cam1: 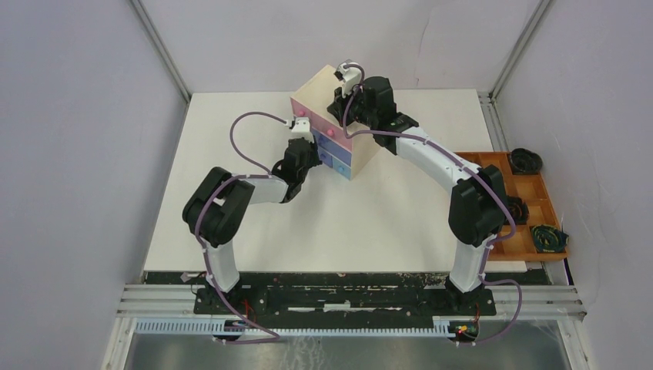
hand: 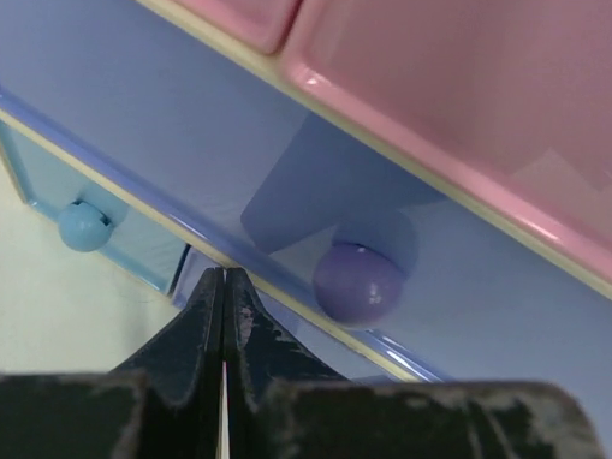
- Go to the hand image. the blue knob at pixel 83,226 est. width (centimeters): 2.0
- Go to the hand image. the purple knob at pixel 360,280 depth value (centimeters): 11.5
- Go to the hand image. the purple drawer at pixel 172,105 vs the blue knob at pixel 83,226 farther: blue knob
